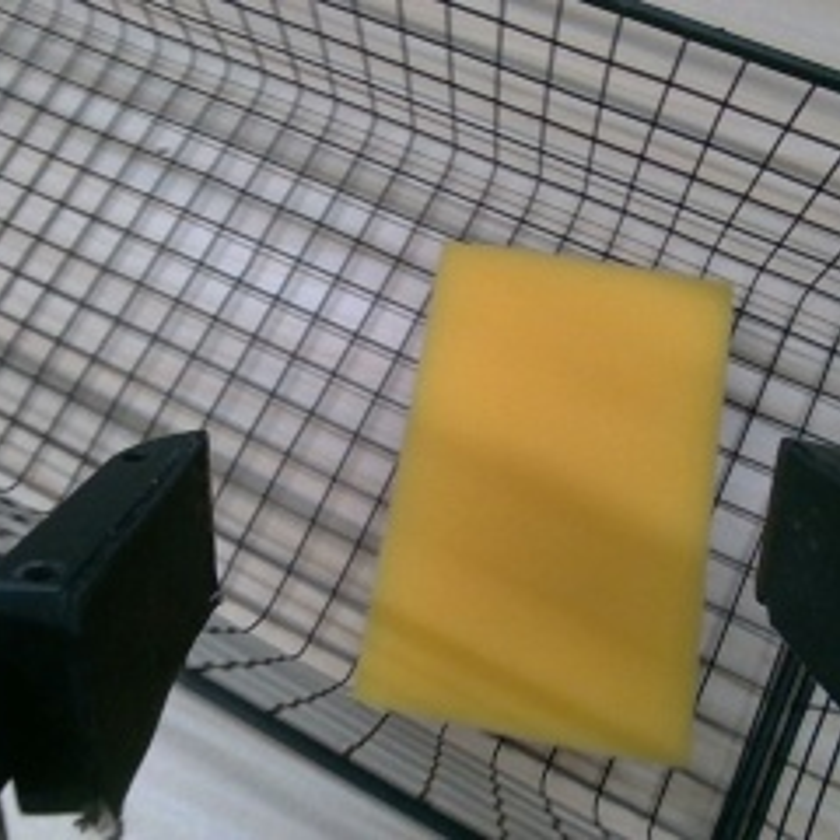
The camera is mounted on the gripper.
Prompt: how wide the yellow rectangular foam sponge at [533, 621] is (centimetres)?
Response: approx. 6.6 centimetres

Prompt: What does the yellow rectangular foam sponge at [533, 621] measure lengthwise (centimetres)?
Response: approx. 10.4 centimetres

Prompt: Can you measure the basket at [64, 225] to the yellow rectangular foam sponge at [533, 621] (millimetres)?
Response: approx. 179 millimetres

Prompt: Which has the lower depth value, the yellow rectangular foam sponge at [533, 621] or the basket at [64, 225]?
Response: the yellow rectangular foam sponge

